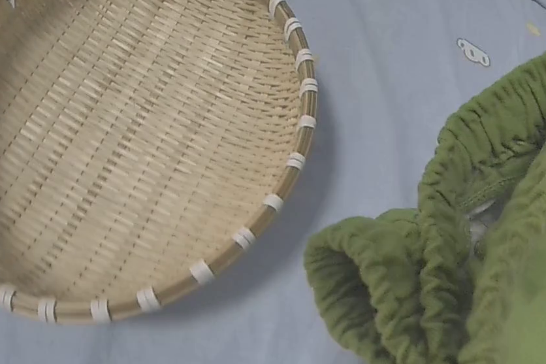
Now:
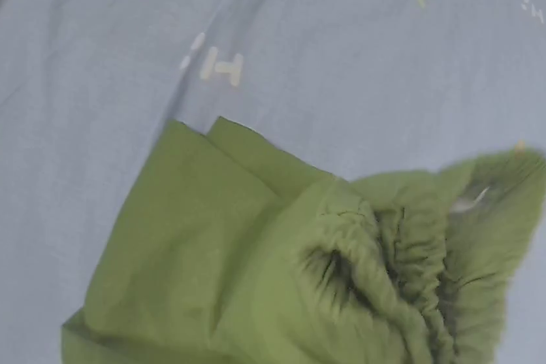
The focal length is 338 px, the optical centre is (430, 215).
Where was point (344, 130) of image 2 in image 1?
out of view
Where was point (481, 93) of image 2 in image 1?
out of view
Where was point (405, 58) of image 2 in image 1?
out of view
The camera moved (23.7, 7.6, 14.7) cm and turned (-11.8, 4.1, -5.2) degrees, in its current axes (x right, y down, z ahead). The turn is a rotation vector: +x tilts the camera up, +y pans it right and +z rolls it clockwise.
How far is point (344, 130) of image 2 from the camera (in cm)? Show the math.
Match in image 1: out of view, so can't triangulate
Depth ≈ 27.6 cm
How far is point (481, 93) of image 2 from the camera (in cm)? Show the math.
Match in image 1: out of view, so can't triangulate
Depth ≈ 36.9 cm
